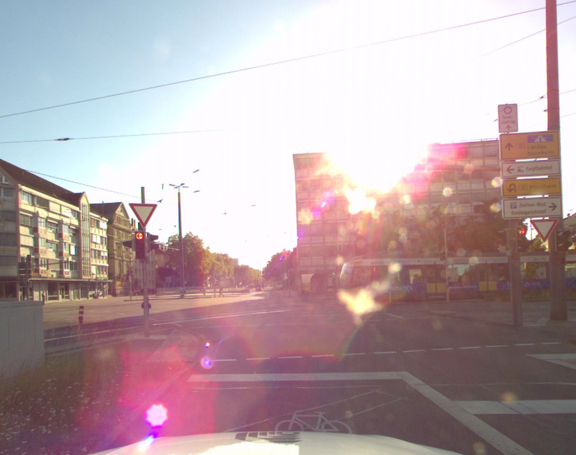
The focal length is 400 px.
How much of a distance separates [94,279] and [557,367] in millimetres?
77595

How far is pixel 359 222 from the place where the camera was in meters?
50.3

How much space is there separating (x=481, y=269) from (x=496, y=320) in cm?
1875

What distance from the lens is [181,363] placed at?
6.96 m

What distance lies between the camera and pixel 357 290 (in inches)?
1022

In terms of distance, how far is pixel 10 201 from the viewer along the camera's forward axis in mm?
51928

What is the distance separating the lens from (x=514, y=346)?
29.7 feet

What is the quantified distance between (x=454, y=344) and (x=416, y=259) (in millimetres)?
18753

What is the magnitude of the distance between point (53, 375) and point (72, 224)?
71.3 meters

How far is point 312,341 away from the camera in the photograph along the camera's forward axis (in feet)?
33.1

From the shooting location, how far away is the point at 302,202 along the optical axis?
185 feet

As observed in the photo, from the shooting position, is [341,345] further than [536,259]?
No

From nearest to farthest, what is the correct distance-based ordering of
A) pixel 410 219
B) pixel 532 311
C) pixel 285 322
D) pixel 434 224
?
pixel 285 322 < pixel 532 311 < pixel 434 224 < pixel 410 219

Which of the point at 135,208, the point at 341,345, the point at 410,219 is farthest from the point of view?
the point at 410,219

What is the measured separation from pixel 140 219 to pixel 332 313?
10870 millimetres

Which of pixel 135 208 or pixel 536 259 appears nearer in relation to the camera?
pixel 135 208

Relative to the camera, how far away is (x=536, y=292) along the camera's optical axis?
25117 mm

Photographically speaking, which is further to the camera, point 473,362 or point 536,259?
point 536,259

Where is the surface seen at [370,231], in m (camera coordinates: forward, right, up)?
(49.06, 9.93, -0.69)

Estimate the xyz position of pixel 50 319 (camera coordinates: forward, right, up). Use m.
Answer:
(5.36, -3.41, -1.29)

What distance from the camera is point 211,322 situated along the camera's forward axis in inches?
615

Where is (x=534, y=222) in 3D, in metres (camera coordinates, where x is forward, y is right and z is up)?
(13.48, 7.95, 0.10)

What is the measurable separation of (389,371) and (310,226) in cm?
4957
